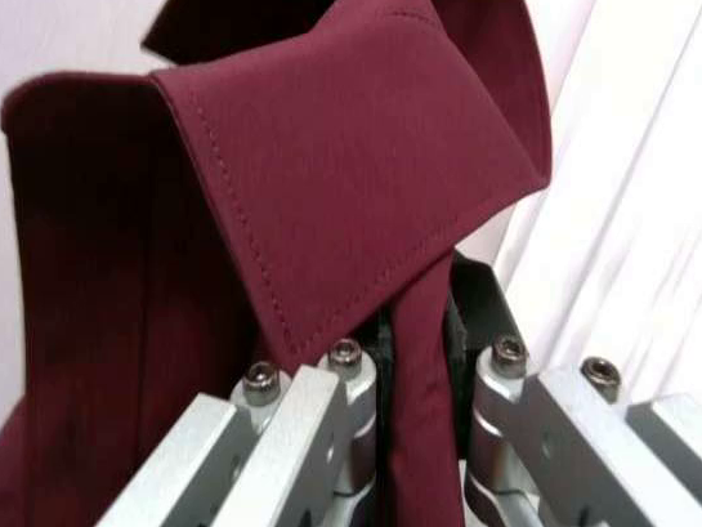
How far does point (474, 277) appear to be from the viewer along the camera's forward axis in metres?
0.12

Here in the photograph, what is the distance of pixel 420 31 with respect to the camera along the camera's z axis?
0.12 meters

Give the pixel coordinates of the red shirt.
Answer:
(339, 170)

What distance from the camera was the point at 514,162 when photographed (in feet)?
0.40

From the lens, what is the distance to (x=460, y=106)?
0.12 metres

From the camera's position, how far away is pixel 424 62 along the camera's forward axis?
11.9cm
